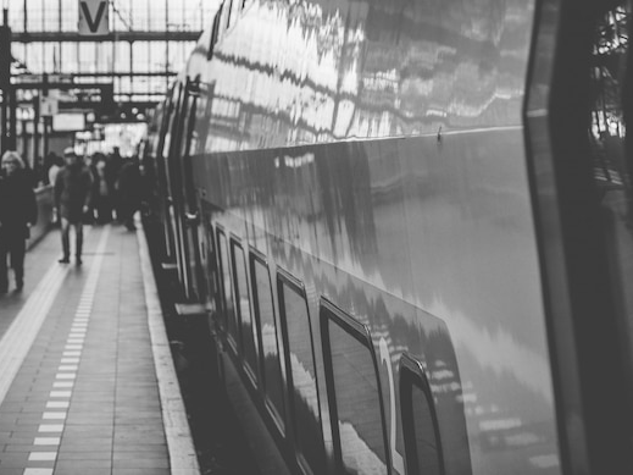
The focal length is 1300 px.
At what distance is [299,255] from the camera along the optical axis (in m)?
4.68

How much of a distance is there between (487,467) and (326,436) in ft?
6.93

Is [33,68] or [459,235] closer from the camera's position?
[459,235]

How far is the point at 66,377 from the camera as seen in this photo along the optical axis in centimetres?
1077

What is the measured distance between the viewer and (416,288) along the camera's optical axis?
9.37ft

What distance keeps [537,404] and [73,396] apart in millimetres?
8253

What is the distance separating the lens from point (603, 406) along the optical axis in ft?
6.08

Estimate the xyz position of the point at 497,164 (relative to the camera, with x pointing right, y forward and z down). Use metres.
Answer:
(0.30, 2.19, -0.12)

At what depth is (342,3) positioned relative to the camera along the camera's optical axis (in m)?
3.90

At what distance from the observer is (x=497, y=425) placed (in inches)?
91.3

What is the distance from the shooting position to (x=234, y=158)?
274 inches

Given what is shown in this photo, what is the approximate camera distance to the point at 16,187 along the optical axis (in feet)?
54.9

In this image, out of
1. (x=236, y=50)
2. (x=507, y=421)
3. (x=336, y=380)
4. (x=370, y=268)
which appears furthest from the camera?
(x=236, y=50)

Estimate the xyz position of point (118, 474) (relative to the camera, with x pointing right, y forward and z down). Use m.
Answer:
(-1.13, 7.46, 1.36)

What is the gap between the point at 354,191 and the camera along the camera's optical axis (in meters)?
3.53

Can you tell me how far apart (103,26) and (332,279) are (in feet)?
52.7

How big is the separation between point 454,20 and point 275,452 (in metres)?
3.86

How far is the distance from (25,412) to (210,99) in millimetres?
2601

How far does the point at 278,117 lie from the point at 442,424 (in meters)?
2.71

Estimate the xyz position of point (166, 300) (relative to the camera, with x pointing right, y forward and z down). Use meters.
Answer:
(-1.97, 17.07, 0.83)

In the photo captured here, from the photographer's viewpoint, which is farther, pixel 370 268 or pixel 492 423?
pixel 370 268

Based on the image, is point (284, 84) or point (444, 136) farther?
point (284, 84)

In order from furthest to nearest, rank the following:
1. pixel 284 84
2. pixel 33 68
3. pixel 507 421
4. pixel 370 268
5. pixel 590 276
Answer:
pixel 33 68
pixel 284 84
pixel 370 268
pixel 507 421
pixel 590 276
